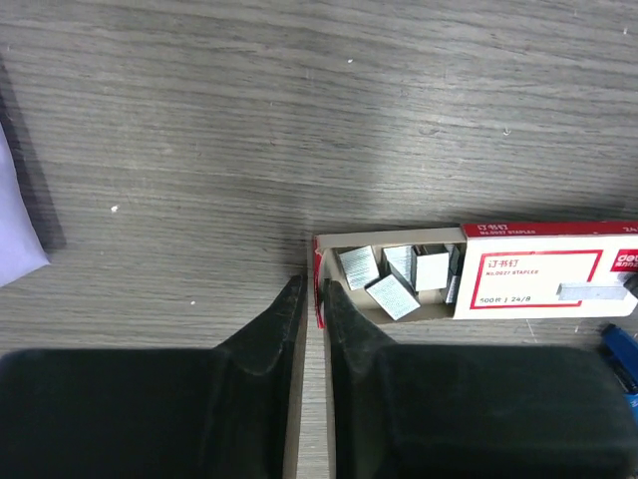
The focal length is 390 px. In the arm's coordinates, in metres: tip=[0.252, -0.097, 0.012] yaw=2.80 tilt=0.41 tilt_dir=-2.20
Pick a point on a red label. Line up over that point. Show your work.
Red label: pixel (623, 264)
Going straight down, the gripper lands at: (313, 285)
Offset right in the picture: about 0.109 m
Offset up in the picture: about 0.015 m
Picture right, in the arm's axes = (cos(yaw), sin(yaw)) = (cos(2.80), sin(2.80)) = (-0.942, 0.335)
Picture up, in the arm's axes = (-sin(yaw), cos(yaw)) = (-0.335, -0.942)
Move = offset right * picture right + offset up * picture up = 0.109 * (-0.942, 0.335) + 0.015 * (-0.335, -0.942) = (-0.108, 0.022) m
New position = tip + move = (0.252, -0.097) + (-0.108, 0.022) = (0.144, -0.075) m
Distance to move = sqrt((-0.108)^2 + 0.022^2) = 0.110 m
Lined up to begin with (within 0.02 m)? 0.110 >= 0.02, so no
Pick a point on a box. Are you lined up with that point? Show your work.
Box: pixel (519, 264)
Going straight down, the gripper lands at: (313, 285)
Offset right in the picture: about 0.071 m
Offset up in the picture: about 0.015 m
Picture right, in the arm's axes = (cos(yaw), sin(yaw)) = (cos(2.80), sin(2.80)) = (-0.942, 0.335)
Picture up, in the arm's axes = (-sin(yaw), cos(yaw)) = (-0.335, -0.942)
Move = offset right * picture right + offset up * picture up = 0.071 * (-0.942, 0.335) + 0.015 * (-0.335, -0.942) = (-0.072, 0.010) m
New position = tip + move = (0.252, -0.097) + (-0.072, 0.010) = (0.180, -0.087) m
Distance to move = sqrt((-0.072)^2 + 0.010^2) = 0.073 m
Lined up (within 0.02 m)? 0.073 >= 0.02, so no
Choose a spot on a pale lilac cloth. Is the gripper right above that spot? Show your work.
Pale lilac cloth: pixel (23, 254)
Going straight down, the gripper lands at: (313, 285)
Offset right in the picture: about -0.094 m
Offset up in the picture: about 0.023 m
Picture right, in the arm's axes = (cos(yaw), sin(yaw)) = (cos(2.80), sin(2.80)) = (-0.942, 0.335)
Picture up, in the arm's axes = (-sin(yaw), cos(yaw)) = (-0.335, -0.942)
Move = offset right * picture right + offset up * picture up = -0.094 * (-0.942, 0.335) + 0.023 * (-0.335, -0.942) = (0.081, -0.053) m
New position = tip + move = (0.252, -0.097) + (0.081, -0.053) = (0.333, -0.150) m
Distance to move = sqrt(0.081^2 + (-0.053)^2) = 0.097 m
Lined up (within 0.02 m)? 0.097 >= 0.02, so no
